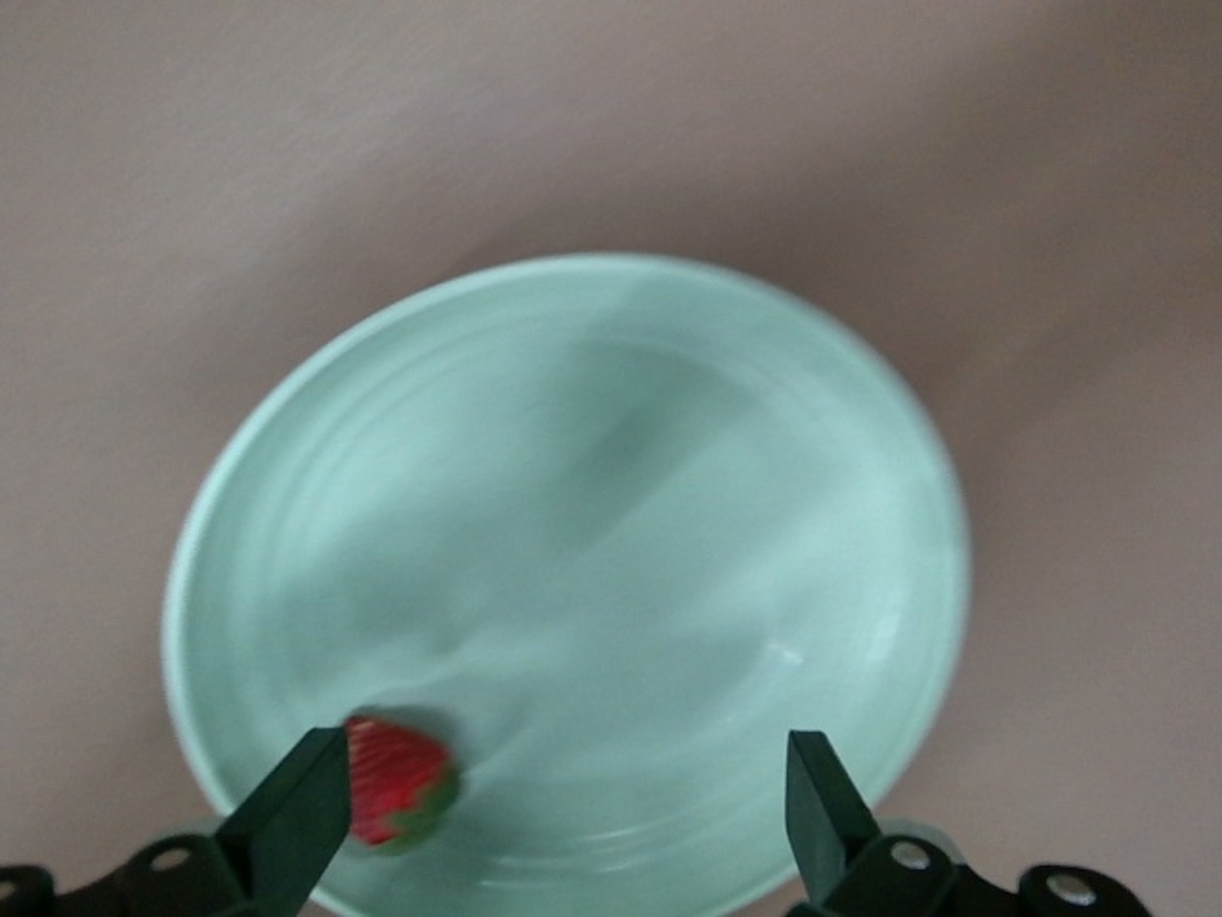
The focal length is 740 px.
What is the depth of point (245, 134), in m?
0.157
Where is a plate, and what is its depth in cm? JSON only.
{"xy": [631, 459], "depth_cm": 19.3}
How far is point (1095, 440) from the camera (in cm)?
22.2
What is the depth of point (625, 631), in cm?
20.8
